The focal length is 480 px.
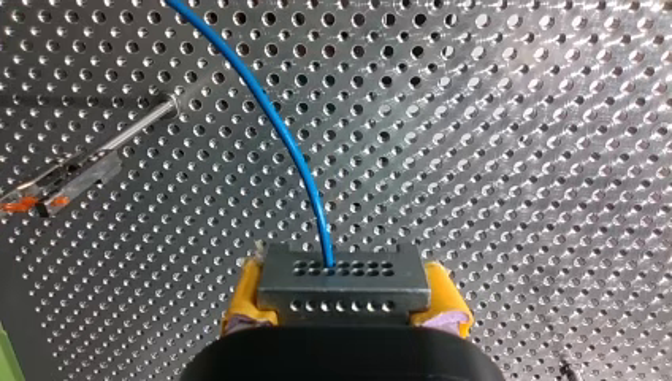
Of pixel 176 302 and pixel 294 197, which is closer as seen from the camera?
pixel 294 197

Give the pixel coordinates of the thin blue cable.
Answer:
(262,103)

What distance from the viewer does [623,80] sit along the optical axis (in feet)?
1.04

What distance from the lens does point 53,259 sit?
43.8 centimetres

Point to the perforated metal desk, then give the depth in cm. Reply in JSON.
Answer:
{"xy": [514, 143], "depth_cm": 34.3}

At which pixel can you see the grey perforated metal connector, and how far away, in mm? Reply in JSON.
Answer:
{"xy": [344, 281], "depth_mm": 114}

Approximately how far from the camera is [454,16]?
31.0cm

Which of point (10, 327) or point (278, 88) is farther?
point (10, 327)

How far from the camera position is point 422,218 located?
1.244ft

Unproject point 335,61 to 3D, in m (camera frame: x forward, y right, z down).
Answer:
(0.329, -0.002, -0.098)

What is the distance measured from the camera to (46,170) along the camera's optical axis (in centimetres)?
24.3

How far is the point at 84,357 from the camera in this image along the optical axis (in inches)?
19.56

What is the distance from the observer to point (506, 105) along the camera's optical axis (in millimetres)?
331

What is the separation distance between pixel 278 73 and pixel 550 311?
0.30 meters

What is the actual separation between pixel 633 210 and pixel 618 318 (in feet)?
0.34

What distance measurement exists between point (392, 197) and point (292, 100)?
10.7 centimetres

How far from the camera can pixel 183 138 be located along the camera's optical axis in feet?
1.21

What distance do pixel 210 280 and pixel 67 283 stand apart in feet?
0.46

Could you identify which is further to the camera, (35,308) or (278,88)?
(35,308)

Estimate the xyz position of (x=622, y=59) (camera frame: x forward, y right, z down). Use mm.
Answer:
(310, 184, -93)
